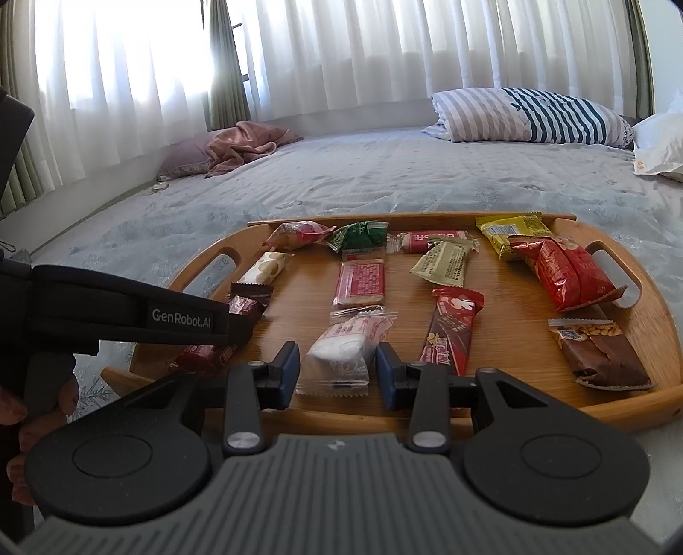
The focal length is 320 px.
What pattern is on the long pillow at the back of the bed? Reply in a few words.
Stripes, some pale and some dark
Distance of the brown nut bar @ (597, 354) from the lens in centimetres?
12.5 centimetres
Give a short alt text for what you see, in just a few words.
Gripper over a tray of wrapped snacks
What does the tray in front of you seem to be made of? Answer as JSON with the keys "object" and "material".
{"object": "tray", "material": "wood"}
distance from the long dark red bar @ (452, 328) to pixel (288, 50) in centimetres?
174.8 centimetres
